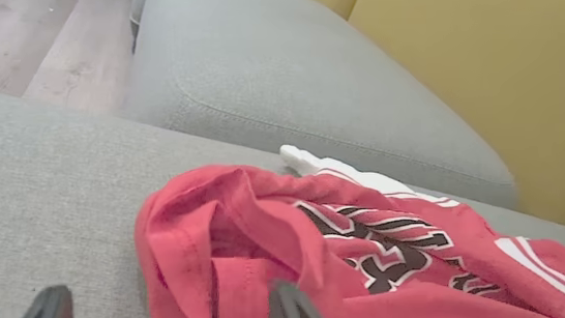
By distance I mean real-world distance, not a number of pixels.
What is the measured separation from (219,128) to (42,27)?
4.633 feet

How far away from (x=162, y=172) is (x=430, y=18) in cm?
109.3

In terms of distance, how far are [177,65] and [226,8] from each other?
0.37 metres

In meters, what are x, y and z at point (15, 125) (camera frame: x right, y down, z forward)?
(-0.195, -0.028, 0.353)

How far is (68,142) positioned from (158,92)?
36.6cm

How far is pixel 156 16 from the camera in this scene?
1112 millimetres

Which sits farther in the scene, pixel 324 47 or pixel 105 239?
pixel 324 47

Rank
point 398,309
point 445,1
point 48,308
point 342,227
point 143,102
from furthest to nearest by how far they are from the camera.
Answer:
point 445,1
point 143,102
point 342,227
point 398,309
point 48,308

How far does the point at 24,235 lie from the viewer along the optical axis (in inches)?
9.53

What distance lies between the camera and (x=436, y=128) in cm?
83.6

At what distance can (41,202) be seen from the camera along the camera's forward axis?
272 mm

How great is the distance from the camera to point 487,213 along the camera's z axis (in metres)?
0.52

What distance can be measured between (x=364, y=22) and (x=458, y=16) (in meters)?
0.45

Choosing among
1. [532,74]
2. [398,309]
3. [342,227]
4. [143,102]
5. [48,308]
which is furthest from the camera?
[532,74]

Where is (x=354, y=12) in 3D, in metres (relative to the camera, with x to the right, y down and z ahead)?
(0.205, -0.436, 1.731)

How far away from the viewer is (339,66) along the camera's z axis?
0.93m

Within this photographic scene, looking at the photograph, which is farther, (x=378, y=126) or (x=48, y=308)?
(x=378, y=126)

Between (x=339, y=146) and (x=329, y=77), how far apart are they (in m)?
0.16

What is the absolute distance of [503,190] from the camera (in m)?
0.82

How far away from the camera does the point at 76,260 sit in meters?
0.24

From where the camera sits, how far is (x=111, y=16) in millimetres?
2181

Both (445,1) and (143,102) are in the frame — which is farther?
(445,1)

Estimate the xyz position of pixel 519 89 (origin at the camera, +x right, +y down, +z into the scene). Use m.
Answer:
(0.388, -0.108, 0.977)
